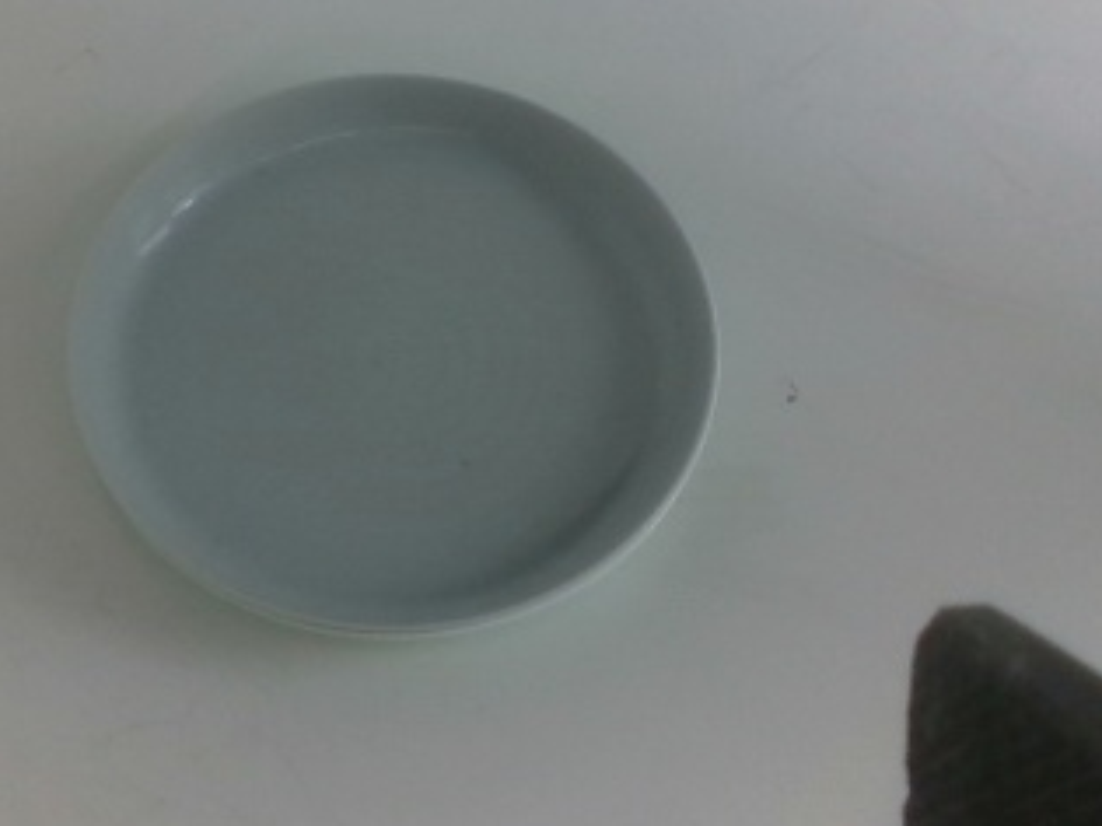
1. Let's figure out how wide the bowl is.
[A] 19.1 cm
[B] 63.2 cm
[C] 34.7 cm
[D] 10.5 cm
A
